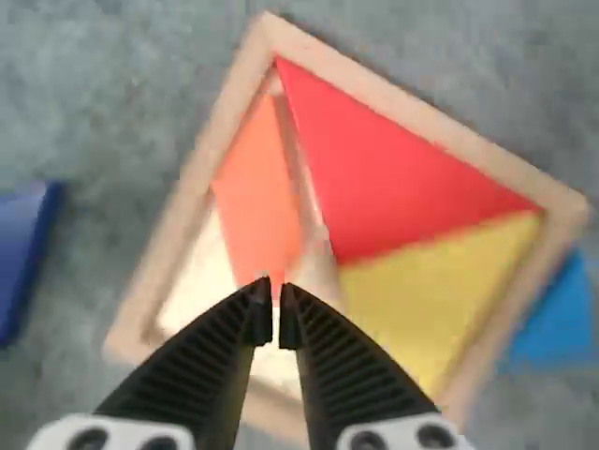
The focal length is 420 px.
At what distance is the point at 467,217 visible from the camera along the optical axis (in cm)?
14.2

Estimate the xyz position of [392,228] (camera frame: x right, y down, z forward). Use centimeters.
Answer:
(3.3, 0.3, 14.2)

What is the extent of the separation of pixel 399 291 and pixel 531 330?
4.9 cm

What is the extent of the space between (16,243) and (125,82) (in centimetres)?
6.4

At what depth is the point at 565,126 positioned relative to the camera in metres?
0.142

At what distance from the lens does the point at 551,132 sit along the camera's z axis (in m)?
0.142

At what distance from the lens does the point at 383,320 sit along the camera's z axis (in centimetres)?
15.0

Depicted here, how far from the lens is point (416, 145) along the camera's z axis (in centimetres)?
13.7

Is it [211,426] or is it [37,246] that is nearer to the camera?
[211,426]

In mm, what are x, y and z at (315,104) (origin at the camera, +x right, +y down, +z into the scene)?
(7, -37, 135)

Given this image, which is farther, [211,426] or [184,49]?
[184,49]

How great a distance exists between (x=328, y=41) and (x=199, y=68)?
0.043m

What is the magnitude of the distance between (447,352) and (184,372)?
101mm

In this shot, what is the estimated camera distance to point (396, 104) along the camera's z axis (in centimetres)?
13.4

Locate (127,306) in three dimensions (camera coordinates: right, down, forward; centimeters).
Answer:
(-5.7, 2.9, 14.6)

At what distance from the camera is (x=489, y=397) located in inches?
6.53

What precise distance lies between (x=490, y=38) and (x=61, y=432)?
0.504ft

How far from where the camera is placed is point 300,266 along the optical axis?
14.9 centimetres

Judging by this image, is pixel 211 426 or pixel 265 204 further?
pixel 265 204

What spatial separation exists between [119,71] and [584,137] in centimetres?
15.6

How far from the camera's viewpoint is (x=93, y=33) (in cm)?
13.9
